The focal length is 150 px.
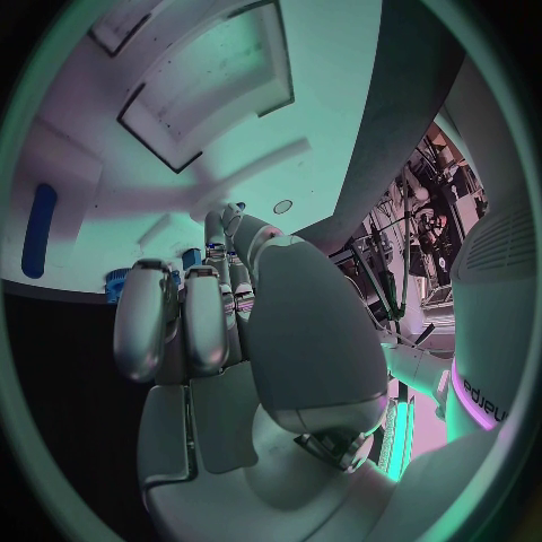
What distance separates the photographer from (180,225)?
130 mm

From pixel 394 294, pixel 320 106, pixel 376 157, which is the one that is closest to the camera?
pixel 320 106

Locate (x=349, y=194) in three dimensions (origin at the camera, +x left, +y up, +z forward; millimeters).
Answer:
(-129, 94, 206)

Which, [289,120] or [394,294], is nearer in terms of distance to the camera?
[289,120]

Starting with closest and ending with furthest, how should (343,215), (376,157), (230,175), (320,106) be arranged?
(320,106)
(230,175)
(376,157)
(343,215)

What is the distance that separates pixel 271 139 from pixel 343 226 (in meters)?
0.311

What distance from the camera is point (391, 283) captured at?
1.750 feet

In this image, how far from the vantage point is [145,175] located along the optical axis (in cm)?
7.4

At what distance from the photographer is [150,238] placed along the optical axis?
0.399 ft

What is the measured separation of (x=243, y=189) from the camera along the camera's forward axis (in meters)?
0.118

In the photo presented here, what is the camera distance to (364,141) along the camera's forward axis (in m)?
0.112

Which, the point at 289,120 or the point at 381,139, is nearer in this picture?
the point at 289,120

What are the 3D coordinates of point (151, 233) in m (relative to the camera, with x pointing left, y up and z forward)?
(0.111, 0.028, 0.120)

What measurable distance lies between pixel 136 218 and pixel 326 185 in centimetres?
20.0

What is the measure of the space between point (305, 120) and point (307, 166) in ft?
0.131

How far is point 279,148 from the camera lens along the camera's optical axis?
0.099 metres

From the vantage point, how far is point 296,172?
0.122 meters

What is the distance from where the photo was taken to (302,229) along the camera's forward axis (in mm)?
264

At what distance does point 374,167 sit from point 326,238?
226 mm

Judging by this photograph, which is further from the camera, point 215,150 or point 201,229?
point 201,229

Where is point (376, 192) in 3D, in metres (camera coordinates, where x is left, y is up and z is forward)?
(-0.203, 0.114, 0.224)

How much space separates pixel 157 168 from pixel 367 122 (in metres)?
0.169
